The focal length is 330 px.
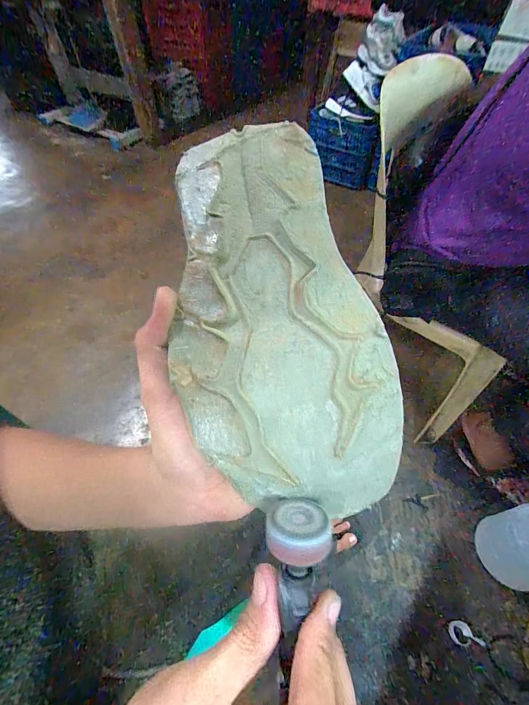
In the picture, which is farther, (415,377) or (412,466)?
(412,466)

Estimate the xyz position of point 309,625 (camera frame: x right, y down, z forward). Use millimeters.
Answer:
(22, 131, 158)

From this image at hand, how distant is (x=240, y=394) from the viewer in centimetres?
17.1

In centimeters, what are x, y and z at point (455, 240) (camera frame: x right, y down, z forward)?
(34.2, -20.1, 58.9)

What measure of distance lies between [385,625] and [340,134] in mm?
1944

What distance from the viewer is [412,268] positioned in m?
0.656

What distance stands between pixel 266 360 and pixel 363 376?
0.167 ft

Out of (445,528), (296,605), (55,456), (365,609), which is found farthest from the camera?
(445,528)

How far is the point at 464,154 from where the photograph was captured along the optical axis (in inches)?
21.17

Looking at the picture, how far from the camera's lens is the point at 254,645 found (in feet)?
0.531

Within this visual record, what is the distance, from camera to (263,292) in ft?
0.604

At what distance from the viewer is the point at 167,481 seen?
0.623 ft

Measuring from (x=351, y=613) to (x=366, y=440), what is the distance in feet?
2.639

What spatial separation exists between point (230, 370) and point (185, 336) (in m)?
0.034

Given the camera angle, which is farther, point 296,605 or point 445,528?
point 445,528

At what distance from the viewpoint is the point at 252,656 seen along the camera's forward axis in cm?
16.0

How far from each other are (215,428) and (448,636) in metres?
0.891

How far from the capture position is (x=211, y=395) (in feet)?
0.573

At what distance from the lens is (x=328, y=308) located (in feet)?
0.575

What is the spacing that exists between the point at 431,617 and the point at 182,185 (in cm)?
97.1

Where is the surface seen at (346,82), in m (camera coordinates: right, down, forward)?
(0.413, -1.358, 1.653)

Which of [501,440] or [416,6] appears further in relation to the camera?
[416,6]

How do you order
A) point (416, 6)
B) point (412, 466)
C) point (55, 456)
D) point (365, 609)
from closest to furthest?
1. point (55, 456)
2. point (365, 609)
3. point (412, 466)
4. point (416, 6)
